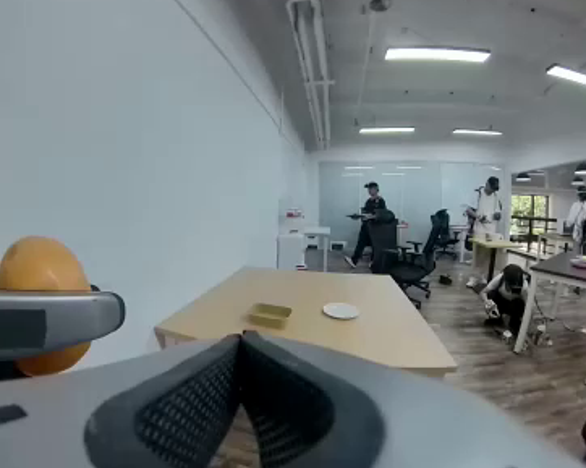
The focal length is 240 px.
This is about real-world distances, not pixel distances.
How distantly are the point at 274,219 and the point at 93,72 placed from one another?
7.191ft

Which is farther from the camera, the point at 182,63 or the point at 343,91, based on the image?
the point at 343,91

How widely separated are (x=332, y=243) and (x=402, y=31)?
13.975 ft

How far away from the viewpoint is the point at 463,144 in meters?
4.98

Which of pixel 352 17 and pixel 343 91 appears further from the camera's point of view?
pixel 343 91

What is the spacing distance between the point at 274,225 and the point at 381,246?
1.26 meters

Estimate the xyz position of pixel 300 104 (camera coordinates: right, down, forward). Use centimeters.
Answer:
(19.1, -230.8, 405.0)

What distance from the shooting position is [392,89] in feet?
14.43

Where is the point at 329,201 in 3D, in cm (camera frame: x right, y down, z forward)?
(84.3, -73.1, 560.6)

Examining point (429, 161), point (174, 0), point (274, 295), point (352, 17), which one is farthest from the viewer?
point (429, 161)

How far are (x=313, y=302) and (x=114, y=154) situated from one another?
101.2 centimetres

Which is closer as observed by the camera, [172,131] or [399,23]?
[172,131]

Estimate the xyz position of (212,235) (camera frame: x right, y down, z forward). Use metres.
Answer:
(-0.410, 0.013, 1.208)

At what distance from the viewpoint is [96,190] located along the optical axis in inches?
19.48

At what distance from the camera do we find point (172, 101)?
76.6 cm

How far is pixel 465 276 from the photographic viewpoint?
12.321ft

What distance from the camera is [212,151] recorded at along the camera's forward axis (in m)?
1.14

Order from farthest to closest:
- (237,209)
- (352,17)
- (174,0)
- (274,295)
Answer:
(352,17) → (237,209) → (274,295) → (174,0)

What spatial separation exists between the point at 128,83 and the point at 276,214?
209.9cm

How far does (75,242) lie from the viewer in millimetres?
445

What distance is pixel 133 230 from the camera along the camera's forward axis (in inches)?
25.56

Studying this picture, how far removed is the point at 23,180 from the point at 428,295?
355.7cm

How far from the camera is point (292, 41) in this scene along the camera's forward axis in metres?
2.44
